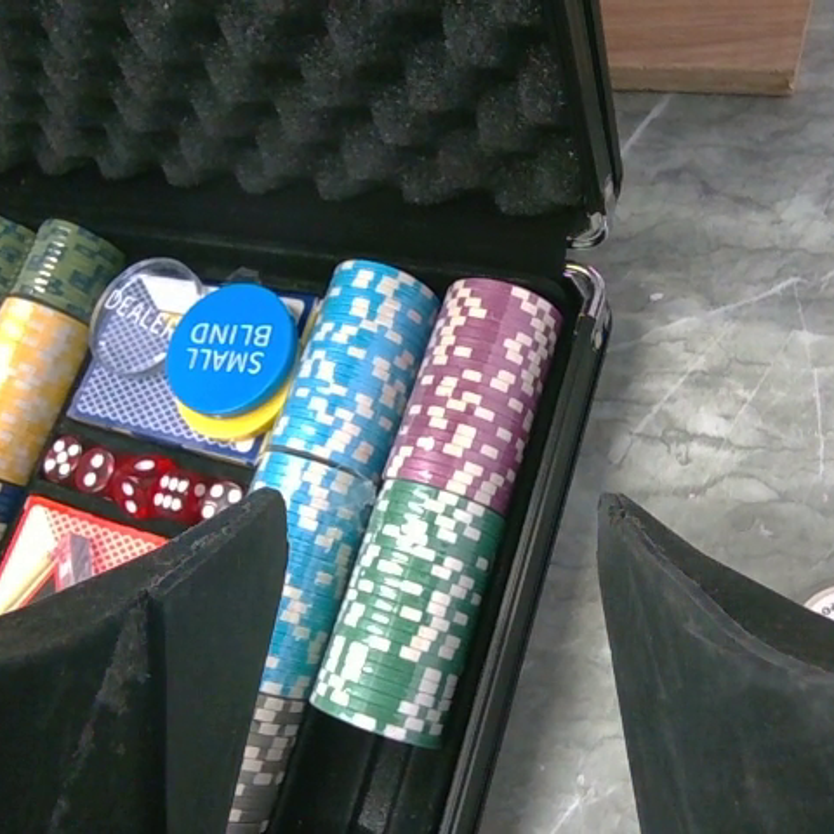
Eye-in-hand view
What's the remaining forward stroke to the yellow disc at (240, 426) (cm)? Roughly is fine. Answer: Approximately 8 cm
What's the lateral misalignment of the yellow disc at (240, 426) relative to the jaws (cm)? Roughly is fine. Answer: 7 cm left
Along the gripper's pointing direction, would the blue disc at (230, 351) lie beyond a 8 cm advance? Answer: Yes
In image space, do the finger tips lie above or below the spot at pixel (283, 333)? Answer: Below
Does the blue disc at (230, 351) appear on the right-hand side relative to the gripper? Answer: No
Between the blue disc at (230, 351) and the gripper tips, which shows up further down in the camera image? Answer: The gripper tips
